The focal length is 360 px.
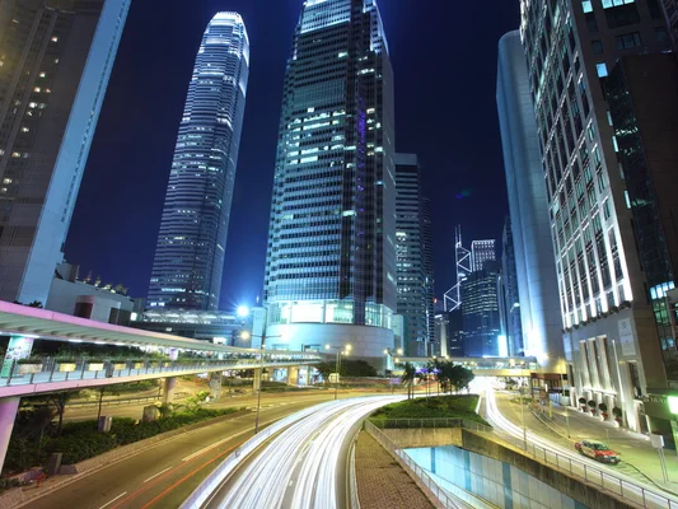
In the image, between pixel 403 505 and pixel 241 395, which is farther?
pixel 241 395

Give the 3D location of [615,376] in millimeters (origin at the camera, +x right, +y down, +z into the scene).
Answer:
(39261, 17271, 50368)

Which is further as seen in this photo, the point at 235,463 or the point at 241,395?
the point at 241,395

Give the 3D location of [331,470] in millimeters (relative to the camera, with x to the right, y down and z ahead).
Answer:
(-512, 15314, 25791)

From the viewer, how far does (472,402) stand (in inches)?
2402

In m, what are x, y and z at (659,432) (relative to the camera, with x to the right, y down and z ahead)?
(36.03, 19.93, 39.65)

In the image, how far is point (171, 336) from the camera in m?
43.2

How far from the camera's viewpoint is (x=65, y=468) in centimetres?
2370

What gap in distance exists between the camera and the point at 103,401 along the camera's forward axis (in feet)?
179

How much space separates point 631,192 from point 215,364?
6366cm

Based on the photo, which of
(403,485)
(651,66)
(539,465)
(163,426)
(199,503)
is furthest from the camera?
(651,66)

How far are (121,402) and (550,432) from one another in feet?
196

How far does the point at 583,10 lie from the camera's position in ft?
207

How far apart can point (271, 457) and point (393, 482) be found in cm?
1007

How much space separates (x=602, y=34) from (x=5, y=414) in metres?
88.5

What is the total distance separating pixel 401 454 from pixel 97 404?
47.3 metres

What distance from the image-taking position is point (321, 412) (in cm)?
4991

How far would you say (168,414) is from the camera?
40722 mm

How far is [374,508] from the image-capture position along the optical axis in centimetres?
1984

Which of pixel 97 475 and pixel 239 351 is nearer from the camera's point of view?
pixel 97 475

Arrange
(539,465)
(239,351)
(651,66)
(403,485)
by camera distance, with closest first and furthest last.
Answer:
(403,485), (539,465), (651,66), (239,351)

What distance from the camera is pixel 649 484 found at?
25655 mm

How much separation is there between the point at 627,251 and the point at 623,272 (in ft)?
9.99
